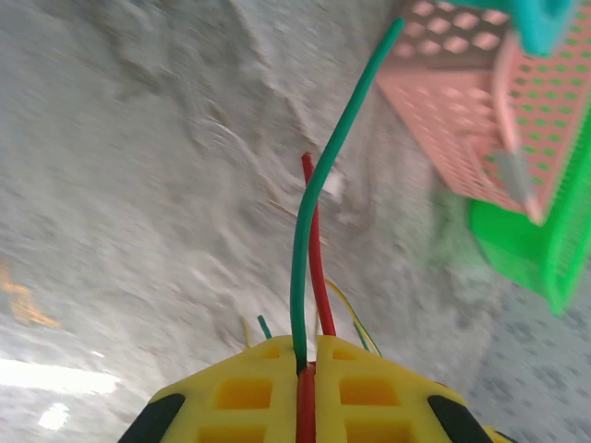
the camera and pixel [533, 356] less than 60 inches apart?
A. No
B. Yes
B.
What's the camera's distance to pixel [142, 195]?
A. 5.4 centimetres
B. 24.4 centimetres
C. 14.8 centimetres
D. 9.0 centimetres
C.
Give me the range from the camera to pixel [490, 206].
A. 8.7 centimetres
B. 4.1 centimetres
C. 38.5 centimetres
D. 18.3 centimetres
C.
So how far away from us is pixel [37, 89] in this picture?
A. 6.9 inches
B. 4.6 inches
B.
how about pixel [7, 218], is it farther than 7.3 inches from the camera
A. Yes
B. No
B.
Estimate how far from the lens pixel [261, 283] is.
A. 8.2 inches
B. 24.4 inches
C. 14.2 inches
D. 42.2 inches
A.
